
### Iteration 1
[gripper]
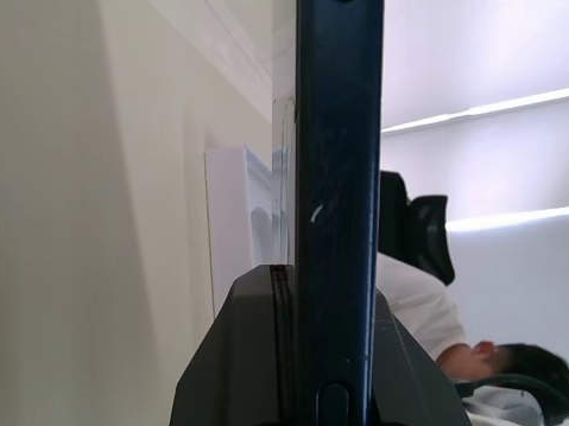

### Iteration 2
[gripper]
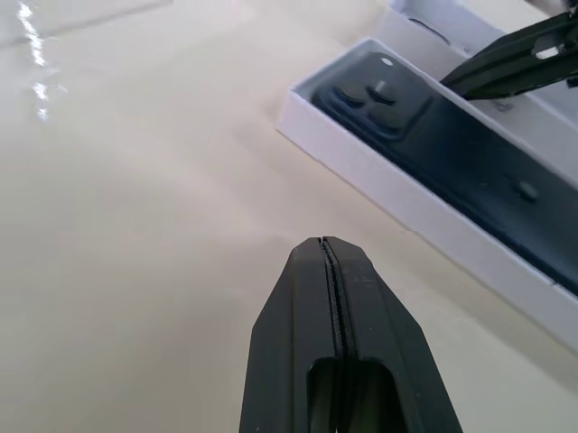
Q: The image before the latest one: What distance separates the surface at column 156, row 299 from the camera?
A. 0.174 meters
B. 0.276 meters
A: A.
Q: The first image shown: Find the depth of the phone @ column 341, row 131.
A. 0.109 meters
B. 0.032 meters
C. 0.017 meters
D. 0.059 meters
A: D.
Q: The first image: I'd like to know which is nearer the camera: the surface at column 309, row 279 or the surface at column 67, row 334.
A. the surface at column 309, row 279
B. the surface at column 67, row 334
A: A.
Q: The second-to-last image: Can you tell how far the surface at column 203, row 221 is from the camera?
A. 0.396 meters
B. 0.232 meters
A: B.
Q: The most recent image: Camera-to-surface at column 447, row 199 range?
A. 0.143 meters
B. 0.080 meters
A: A.
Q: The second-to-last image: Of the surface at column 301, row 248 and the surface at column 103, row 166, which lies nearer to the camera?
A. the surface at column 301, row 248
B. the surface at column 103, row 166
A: A.
